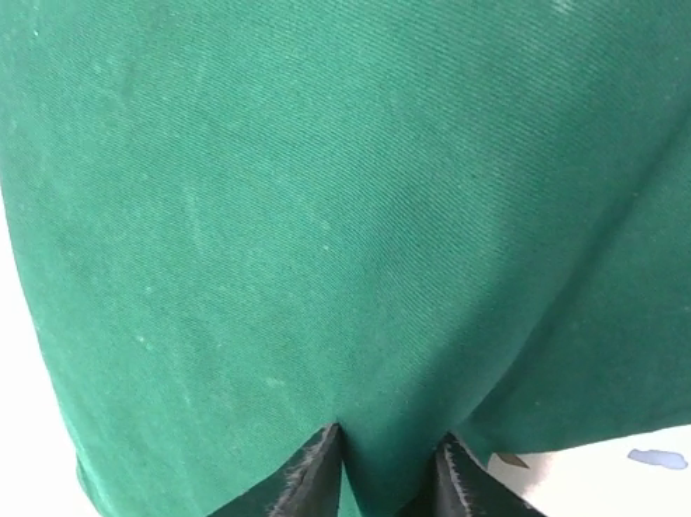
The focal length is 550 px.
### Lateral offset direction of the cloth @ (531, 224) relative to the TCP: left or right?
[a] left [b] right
b

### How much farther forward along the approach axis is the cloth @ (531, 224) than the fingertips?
0.4 in.

